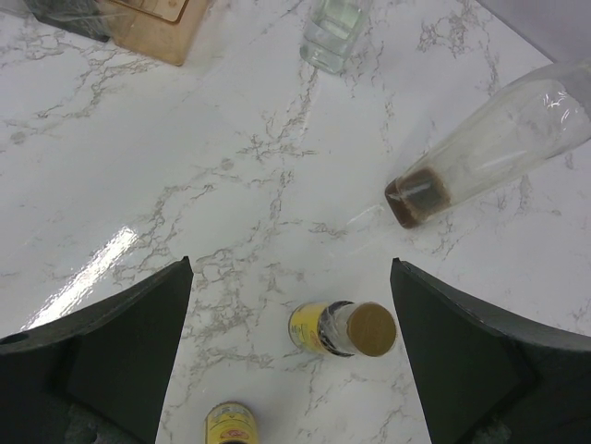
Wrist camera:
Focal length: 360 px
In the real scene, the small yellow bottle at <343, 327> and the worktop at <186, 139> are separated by 25.9 centimeters, point to point.
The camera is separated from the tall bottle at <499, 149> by 23.6 centimeters.
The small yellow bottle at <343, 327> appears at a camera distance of 19.9 centimeters.
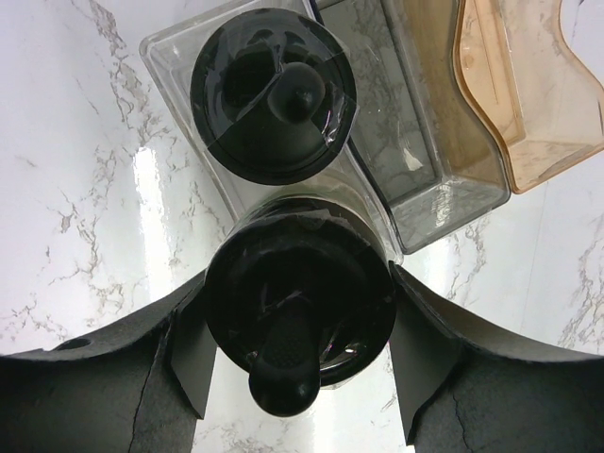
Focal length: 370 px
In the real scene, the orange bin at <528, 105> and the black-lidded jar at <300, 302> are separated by 28.0 centimeters, point to point.
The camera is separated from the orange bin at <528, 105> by 29.0 centimeters.
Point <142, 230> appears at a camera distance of 24.2 centimeters.
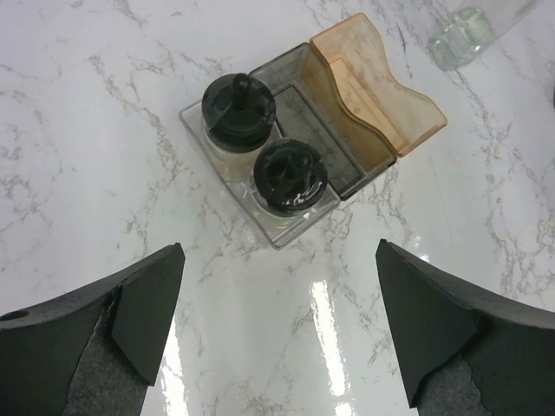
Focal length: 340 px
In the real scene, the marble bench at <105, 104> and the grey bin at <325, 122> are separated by 25.1 centimeters, point to point.
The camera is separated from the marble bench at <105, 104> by 37.0 centimeters.
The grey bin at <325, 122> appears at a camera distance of 41.4 centimeters.
